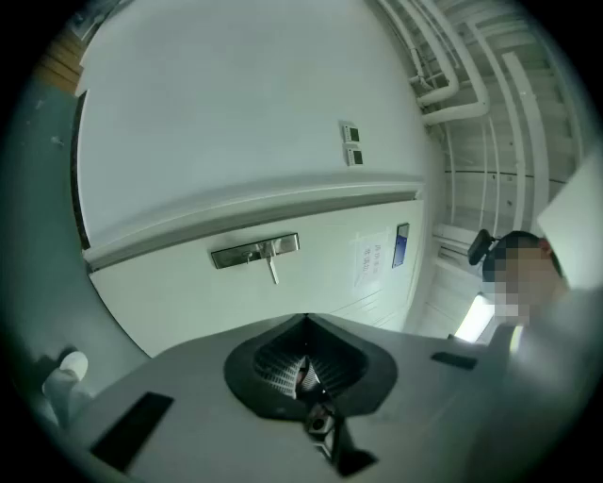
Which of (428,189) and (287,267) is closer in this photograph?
(287,267)

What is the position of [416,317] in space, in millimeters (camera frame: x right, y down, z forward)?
(1458, 928, 1398)

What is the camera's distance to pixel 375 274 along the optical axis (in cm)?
88.7

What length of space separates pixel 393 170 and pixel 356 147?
30.6 centimetres

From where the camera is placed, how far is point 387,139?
679mm

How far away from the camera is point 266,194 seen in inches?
22.15

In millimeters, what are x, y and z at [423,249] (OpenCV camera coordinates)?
(1097, 46, 1056)

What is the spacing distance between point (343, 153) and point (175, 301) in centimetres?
110.6

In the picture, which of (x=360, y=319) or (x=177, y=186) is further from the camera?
(x=360, y=319)

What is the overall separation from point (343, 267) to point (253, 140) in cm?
76.3

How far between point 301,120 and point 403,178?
0.738 meters

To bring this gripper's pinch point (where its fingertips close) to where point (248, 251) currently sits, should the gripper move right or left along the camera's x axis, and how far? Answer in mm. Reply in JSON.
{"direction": "left", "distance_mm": 236}

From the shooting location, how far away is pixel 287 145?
1.792 ft

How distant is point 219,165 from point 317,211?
46.9 cm

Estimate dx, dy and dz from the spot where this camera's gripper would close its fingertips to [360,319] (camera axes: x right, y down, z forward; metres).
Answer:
(0.436, 0.517, 0.856)

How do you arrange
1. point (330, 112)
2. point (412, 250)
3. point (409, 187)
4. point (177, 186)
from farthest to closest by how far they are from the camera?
point (412, 250) → point (409, 187) → point (330, 112) → point (177, 186)

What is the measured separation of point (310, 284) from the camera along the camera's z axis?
73.2cm

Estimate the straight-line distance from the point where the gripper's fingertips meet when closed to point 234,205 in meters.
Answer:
0.552

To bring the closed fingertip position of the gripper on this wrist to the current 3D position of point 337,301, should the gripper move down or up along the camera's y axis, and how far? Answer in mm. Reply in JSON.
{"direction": "down", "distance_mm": 300}

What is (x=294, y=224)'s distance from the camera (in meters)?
0.617

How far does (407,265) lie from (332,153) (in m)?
1.019

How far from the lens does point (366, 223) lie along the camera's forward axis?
0.746 metres

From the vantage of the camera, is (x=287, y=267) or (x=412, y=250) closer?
(x=287, y=267)

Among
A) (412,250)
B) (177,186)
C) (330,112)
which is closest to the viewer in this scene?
(177,186)

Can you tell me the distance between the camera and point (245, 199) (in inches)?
21.30

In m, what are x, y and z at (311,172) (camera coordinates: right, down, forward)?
(0.043, -0.330, 0.607)

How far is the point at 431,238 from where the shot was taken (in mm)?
1064
